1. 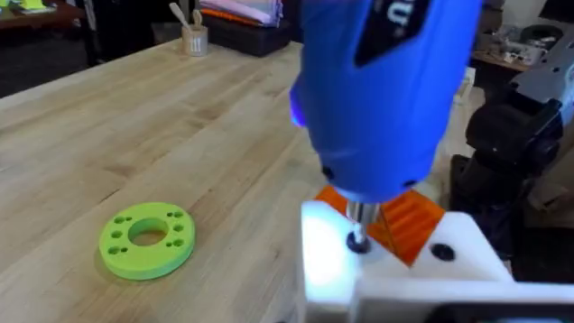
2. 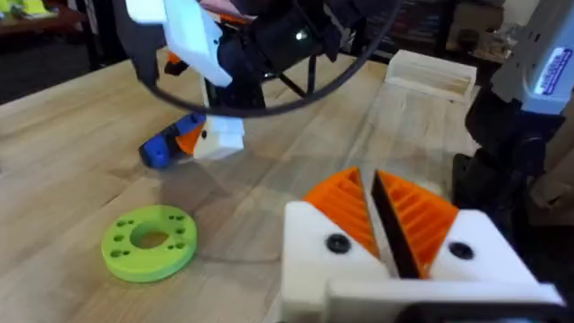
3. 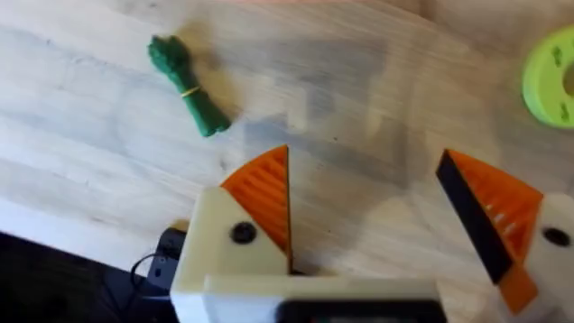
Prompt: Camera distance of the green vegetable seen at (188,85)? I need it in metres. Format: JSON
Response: {"value_m": 0.315}

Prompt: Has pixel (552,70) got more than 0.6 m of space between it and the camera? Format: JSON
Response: {"value": false}

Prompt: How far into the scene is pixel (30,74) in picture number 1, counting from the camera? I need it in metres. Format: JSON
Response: {"value_m": 2.302}

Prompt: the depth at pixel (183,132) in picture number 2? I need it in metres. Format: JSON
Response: {"value_m": 0.445}

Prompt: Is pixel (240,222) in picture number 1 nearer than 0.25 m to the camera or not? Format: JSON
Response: {"value": false}

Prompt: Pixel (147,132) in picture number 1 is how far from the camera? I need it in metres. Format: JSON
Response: {"value_m": 0.491}

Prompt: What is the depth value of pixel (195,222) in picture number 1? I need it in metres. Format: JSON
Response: {"value_m": 0.362}

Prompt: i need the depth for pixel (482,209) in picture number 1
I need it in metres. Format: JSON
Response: {"value_m": 0.423}

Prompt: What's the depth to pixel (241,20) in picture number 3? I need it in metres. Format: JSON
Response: {"value_m": 0.316}

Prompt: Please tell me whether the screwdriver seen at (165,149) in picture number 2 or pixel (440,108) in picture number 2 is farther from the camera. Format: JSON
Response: {"value": "pixel (440,108) in picture number 2"}

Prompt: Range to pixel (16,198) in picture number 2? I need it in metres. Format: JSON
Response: {"value_m": 0.365}

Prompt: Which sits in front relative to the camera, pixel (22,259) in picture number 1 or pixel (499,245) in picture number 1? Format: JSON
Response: {"value": "pixel (22,259) in picture number 1"}

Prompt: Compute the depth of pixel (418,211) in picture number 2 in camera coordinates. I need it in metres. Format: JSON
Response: {"value_m": 0.134}

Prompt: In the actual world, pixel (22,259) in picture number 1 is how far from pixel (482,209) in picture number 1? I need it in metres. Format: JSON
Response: {"value_m": 0.511}

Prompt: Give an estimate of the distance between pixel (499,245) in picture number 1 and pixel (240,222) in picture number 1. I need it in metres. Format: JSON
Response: {"value_m": 0.306}

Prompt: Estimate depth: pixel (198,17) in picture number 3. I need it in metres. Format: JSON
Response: {"value_m": 0.315}

